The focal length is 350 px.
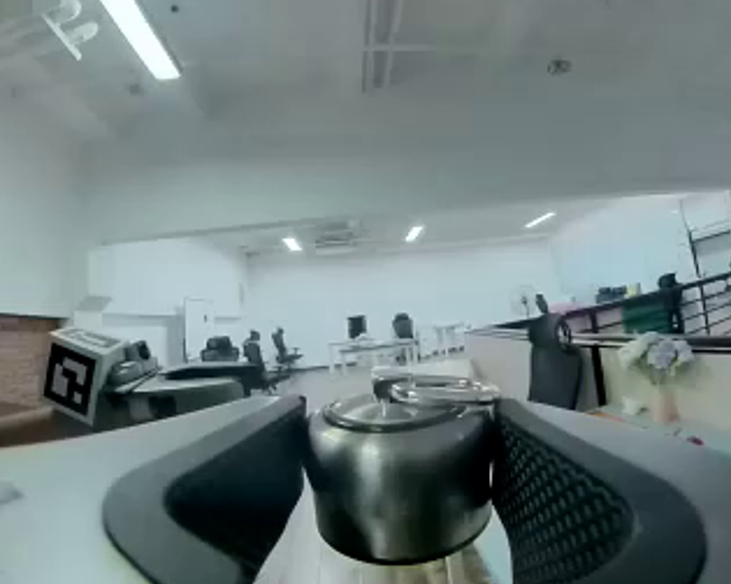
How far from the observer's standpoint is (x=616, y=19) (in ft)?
6.682

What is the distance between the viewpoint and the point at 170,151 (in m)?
2.878

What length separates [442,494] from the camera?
0.092 metres

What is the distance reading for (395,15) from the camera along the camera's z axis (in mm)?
2030

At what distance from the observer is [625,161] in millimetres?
2903

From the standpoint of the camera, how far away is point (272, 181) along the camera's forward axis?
114.50 inches

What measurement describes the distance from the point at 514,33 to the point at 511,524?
136.67 inches

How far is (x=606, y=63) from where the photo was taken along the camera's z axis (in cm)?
263.7

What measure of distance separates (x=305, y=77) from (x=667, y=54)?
3.805 meters

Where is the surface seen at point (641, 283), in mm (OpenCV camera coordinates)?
(4487, 17, 4743)

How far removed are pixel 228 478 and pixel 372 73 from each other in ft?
10.755

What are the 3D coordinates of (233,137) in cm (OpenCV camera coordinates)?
(-122.6, -135.6, 288.7)

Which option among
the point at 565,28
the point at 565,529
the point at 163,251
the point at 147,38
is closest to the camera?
the point at 565,529

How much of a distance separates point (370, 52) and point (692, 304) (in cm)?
472.8

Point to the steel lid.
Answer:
(374, 411)

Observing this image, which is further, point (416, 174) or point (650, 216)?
point (650, 216)

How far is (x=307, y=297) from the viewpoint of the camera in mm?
5855

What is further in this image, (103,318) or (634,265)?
(634,265)
